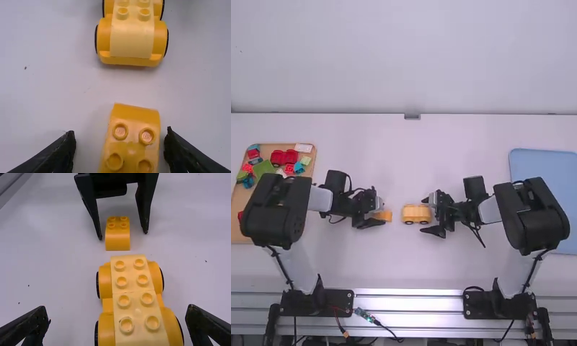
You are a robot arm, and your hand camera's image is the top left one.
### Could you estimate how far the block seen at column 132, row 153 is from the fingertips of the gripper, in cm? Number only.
1.9

